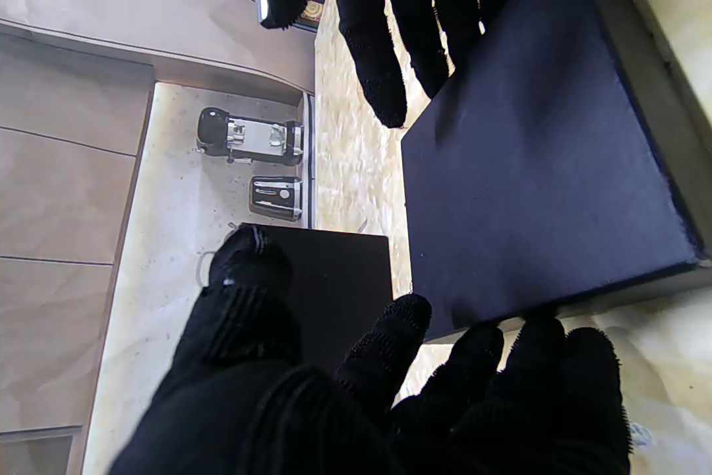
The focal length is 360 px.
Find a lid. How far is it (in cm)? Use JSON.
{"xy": [541, 172], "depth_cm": 13.6}
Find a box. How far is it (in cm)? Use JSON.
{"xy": [343, 291], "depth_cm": 34.0}
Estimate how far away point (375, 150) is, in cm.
44.5
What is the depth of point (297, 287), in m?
0.32
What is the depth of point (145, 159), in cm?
69.6
